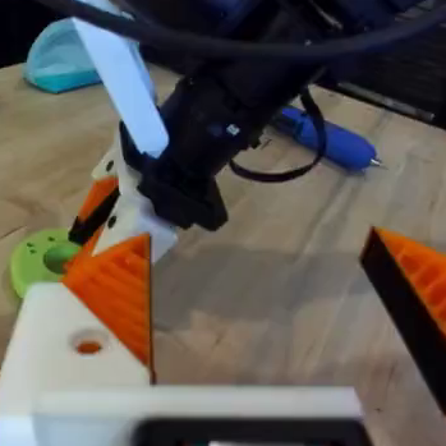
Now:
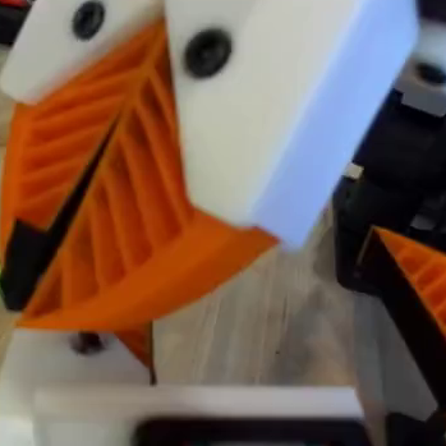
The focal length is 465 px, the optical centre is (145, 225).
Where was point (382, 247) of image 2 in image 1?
on the gripper
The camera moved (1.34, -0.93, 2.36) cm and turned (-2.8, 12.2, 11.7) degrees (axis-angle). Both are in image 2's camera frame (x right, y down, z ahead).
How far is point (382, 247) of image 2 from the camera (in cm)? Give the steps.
In image 1: it moves with the camera, so can't triangulate
Depth ≈ 14.1 cm
